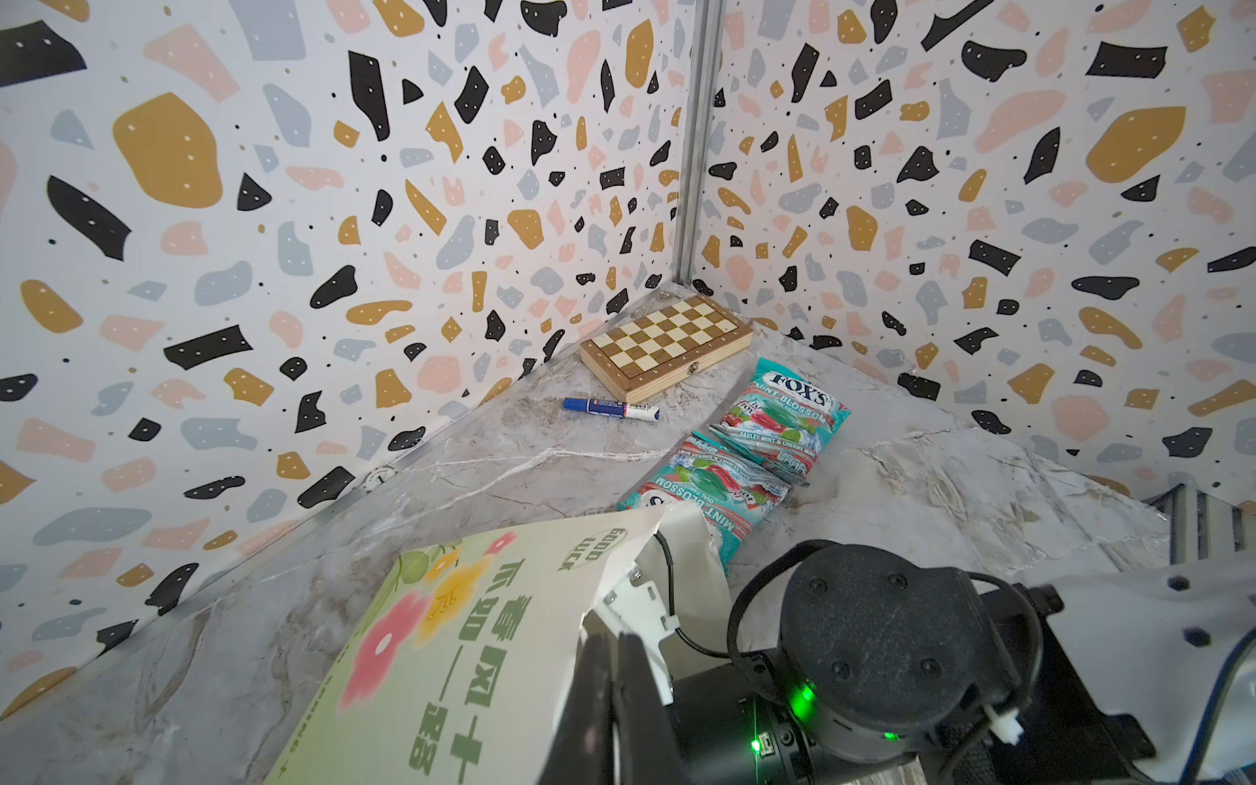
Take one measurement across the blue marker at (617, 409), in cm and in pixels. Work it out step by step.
Real span ≈ 12.9 cm
Edges: (563, 403), (658, 414)
Span in pixels = √((658 − 563)² + (414 − 403)²) = 96 px
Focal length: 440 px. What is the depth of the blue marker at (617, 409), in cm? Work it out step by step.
Distance = focal length × real span ÷ span in pixels = 440 × 12.9 ÷ 96 = 59.1 cm
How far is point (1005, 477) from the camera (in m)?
0.539
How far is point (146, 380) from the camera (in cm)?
34.8
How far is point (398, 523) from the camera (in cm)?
48.2
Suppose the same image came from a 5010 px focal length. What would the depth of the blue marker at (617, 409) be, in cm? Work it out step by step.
Distance = focal length × real span ÷ span in pixels = 5010 × 12.9 ÷ 96 = 673.2 cm
